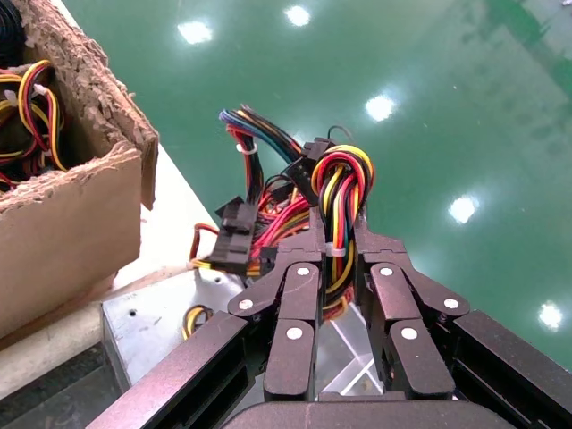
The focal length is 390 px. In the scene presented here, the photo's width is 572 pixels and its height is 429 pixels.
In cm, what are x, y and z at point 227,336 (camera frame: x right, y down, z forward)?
(-1.3, 2.8, 9.0)

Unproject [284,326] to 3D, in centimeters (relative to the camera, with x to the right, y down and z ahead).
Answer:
(0.0, 2.6, 9.0)

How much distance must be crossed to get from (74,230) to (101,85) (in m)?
0.092

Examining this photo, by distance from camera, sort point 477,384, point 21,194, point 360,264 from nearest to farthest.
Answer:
point 477,384 < point 360,264 < point 21,194

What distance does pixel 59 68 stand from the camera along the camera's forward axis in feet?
0.850

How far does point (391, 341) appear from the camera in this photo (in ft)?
0.282

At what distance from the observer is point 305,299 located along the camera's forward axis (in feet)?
0.329

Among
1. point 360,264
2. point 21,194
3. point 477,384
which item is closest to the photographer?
point 477,384

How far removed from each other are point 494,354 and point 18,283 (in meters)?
0.265

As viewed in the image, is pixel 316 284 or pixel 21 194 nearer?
pixel 316 284

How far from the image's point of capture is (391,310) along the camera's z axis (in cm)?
9.5

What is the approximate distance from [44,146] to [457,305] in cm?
25.2

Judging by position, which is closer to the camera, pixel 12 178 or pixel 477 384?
pixel 477 384

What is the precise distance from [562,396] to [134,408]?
7.9cm

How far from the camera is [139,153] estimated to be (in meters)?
0.242

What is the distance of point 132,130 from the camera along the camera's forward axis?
9.75 inches

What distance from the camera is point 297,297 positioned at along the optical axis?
0.102 metres

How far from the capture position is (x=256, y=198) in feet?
0.988

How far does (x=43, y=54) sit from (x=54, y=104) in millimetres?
45

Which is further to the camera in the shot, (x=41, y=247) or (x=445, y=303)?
(x=41, y=247)

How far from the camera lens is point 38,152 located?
25.3cm

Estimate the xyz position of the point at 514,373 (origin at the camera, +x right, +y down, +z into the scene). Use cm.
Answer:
(4.6, 3.2, 7.5)

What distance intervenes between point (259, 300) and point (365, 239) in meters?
0.049
